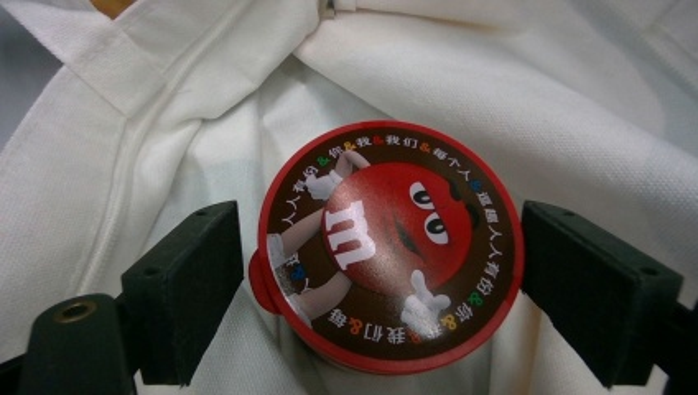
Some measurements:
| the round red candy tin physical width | 62 mm. |
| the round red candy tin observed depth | 79 mm. |
